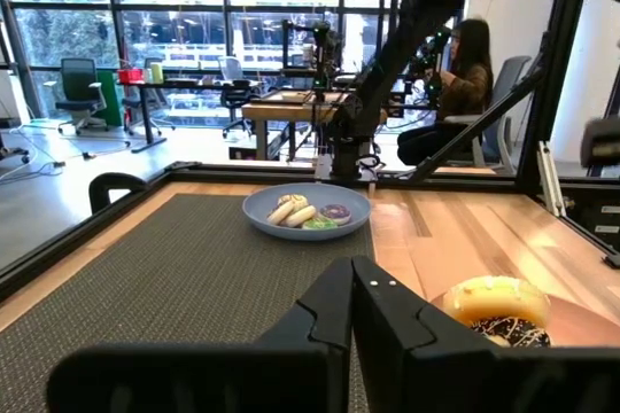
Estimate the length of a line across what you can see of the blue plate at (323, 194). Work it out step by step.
Actual size ≈ 19.6 cm
Edges: (243, 212), (370, 212)
Size in the image = 370 - 243 = 127 px
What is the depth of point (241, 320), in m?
0.363
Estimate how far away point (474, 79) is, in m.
2.283
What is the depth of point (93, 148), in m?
4.243
